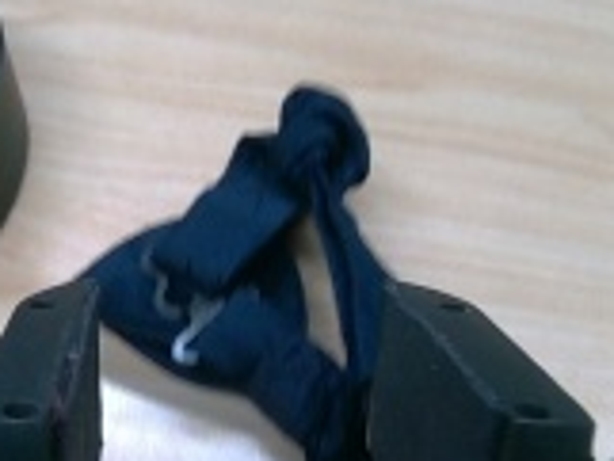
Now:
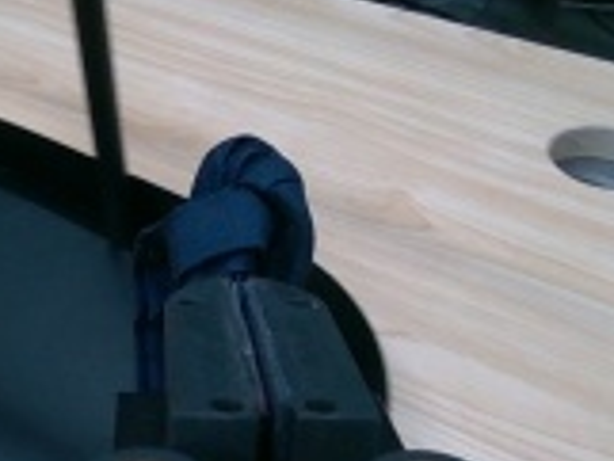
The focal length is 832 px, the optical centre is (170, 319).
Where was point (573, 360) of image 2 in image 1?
[244, 6]
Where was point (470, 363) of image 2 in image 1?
[134, 31]
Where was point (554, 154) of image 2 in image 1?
out of view
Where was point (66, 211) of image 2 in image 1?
out of view
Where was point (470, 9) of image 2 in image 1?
out of view
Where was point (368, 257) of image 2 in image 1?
out of view
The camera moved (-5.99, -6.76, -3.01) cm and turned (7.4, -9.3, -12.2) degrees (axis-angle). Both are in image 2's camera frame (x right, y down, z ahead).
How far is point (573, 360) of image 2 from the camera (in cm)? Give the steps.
Same point in image 1: (244, 6)
Lens distortion: small
Corrected for the turn = (244, 6) rotated by (-7.4, 9.3, 12.2) degrees = (431, 151)
Disparity in y = 151 - 360 = -209 px
Pixels from centre = 151 - 319 = -168 px
Depth = (focal length × move down - pixels from centre × move ahead) / disparity = (832 × (-6.76) - (-168) × (-3.01)) / (-209) = (-5624.32 - 505.68) / (-209) = -6130 / (-209) = 29.3 cm
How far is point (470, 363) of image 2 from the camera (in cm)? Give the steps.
Same point in image 1: (134, 31)
Lens distortion: small
Corrected for the turn = (134, 31) rotated by (-7.4, 9.3, 12.2) degrees = (317, 157)
Disparity in y = 157 - 363 = -206 px
Pixels from centre = 157 - 319 = -162 px
Depth = (focal length × move down - pixels from centre × move ahead) / disparity = (832 × (-6.76) - (-162) × (-3.01)) / (-206) = (-5624.32 - 487.62) / (-206) = -6111.94 / (-206) = 29.7 cm
